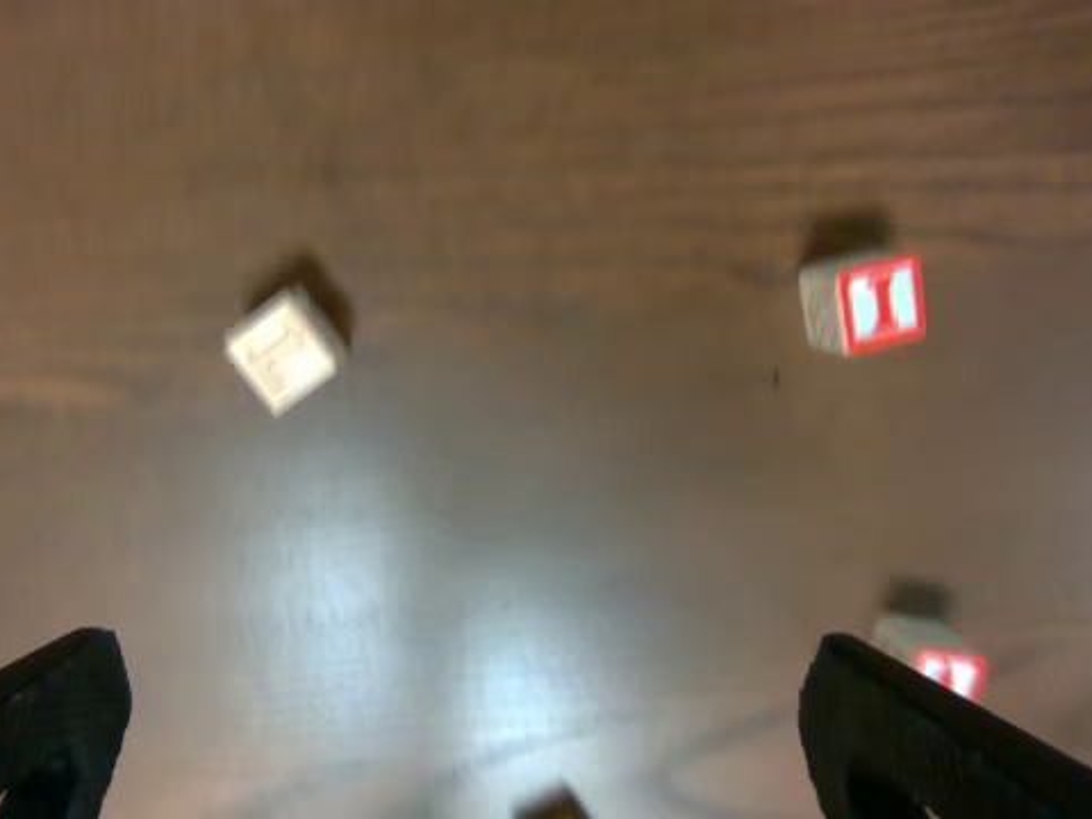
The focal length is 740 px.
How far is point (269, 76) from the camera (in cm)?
26.7
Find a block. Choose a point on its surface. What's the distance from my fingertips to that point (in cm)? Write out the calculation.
Where the fingertips would meet: at (450, 671), depth: about 9.5 cm
Block: at (865, 310), depth: about 26.0 cm
Forward = object depth - fingertip depth = 26.0 - 9.5 = 16.5 cm
Right of the fingertips: about 14.5 cm
Down from the fingertips: about -6.9 cm
Distance = sqrt(forward^2 + right^2 + down^2) = sqrt(16.5^2 + 14.5^2 + (-6.9)^2) = 23.0 cm
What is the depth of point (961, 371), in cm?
29.7
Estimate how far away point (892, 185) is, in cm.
28.0
